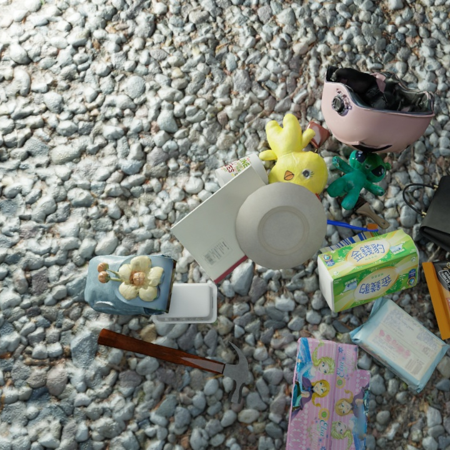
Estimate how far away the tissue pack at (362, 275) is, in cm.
117.8
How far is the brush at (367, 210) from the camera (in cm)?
122.3
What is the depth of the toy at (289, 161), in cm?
120.4
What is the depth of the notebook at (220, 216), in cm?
117.1
